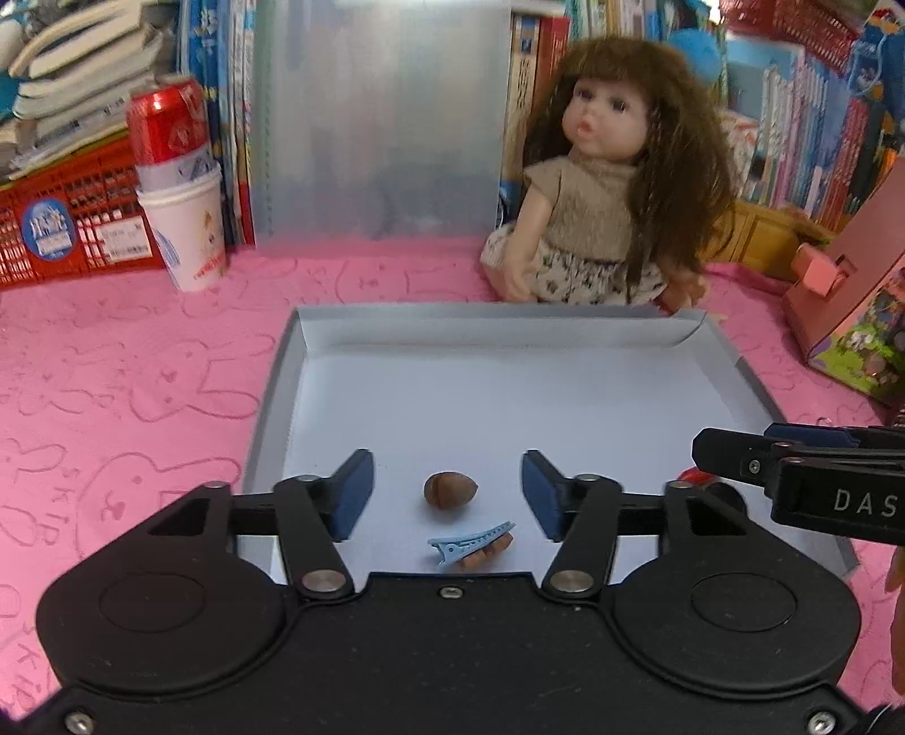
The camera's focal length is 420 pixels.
Operator: If the image is read out row by row starting from the top, is the small brown oval nut at (447, 491) reached after the doll?
Robot: yes
Operator: Which side of the photo is the doll not on, left or right?
Robot: left
Operator: If you numbered the small brown oval nut at (447, 491) and the doll from left to right, which would get number 1: the small brown oval nut at (447, 491) or the doll?
Robot: the small brown oval nut
